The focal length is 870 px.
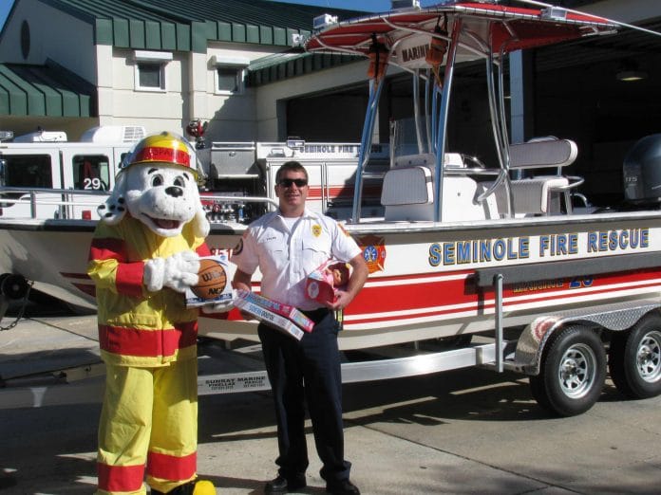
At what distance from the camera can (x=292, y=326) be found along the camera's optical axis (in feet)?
14.9

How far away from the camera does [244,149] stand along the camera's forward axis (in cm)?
1501

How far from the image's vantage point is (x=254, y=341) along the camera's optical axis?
6488mm

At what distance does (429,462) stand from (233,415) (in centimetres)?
192

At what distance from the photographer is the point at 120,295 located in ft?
14.1

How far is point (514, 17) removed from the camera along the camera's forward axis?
6746 millimetres

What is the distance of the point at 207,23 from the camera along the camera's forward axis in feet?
69.6

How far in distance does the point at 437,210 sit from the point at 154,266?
2.97 metres

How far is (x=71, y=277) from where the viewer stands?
579cm

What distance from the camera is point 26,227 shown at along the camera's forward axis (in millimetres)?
5594

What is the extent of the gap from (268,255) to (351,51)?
3432mm

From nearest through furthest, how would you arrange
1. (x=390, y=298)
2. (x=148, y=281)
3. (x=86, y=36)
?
(x=148, y=281), (x=390, y=298), (x=86, y=36)

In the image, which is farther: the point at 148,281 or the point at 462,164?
the point at 462,164

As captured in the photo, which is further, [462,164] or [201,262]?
[462,164]

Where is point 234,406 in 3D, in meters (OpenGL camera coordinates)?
(-0.80, -1.31, -7.16)

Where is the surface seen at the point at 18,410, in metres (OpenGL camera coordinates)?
(-2.58, -1.35, -7.18)

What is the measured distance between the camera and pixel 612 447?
19.2ft

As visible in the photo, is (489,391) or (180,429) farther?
(489,391)

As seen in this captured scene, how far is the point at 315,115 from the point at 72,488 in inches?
736

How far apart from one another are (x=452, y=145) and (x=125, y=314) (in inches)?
862

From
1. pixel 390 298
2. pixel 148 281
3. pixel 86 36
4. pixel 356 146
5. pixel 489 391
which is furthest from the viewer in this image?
pixel 86 36

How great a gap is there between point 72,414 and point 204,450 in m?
1.63

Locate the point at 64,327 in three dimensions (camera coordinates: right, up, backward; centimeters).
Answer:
(-359, -108, -1168)
